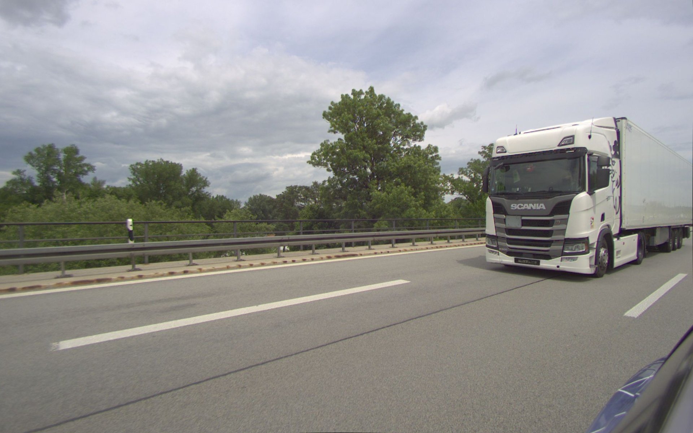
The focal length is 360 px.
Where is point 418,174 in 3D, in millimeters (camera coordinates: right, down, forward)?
(7008, -3314, 32863)

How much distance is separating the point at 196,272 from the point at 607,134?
10.4 metres

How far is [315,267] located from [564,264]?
5.94 meters

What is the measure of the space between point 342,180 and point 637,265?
2658cm

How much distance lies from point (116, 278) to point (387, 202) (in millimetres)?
25315

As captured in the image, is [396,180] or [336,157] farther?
[336,157]

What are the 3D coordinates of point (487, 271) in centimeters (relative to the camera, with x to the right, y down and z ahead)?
(367, 142, 900)

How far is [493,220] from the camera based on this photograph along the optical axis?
9.66 m

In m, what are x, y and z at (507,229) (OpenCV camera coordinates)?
(4.30, 0.42, 9.29)

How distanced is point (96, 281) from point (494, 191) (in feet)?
32.3

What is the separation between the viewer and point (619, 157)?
9.28 m

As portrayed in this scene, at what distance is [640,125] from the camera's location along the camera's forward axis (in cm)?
1028

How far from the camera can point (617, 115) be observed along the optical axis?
924cm

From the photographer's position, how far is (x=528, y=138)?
9.10m

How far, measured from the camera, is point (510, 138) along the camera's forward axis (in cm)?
949

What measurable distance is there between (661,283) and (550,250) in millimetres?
2129

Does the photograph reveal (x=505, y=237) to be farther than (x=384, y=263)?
No

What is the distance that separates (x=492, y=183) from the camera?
10.1m

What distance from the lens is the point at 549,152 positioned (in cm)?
859

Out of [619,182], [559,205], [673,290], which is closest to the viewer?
[673,290]

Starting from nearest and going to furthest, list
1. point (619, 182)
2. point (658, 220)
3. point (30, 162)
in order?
point (619, 182) < point (658, 220) < point (30, 162)

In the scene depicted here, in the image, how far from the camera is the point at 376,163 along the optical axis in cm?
3387

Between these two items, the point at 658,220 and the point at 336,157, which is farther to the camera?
the point at 336,157
